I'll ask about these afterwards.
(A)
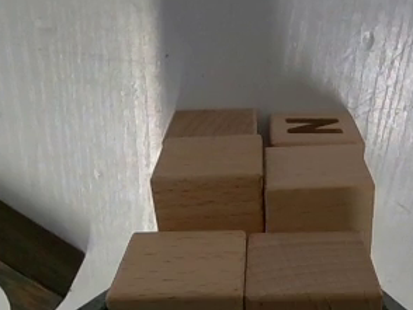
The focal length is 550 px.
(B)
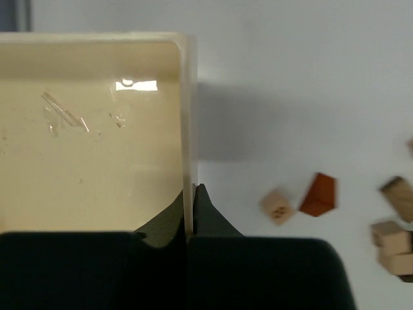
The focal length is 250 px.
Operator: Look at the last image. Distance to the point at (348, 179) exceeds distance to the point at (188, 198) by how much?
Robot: 0.213 m
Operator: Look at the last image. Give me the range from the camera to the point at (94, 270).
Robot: 0.031 m
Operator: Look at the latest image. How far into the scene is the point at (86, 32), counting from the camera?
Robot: 0.289 m
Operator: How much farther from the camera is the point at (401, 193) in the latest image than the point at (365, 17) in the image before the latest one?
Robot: 0.132 m
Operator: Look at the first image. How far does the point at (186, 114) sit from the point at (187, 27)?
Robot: 0.029 m
